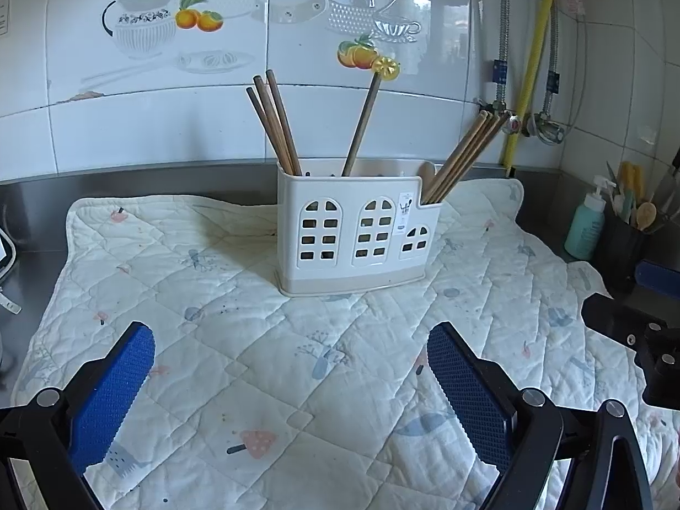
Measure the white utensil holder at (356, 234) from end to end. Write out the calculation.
Actual span ≈ 15.6 cm
Edge pixels: (359, 159), (359, 291)
Span in pixels = 291 - 159 = 132 px
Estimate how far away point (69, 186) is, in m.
0.433
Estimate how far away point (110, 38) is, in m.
0.365
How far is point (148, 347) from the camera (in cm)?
10.6
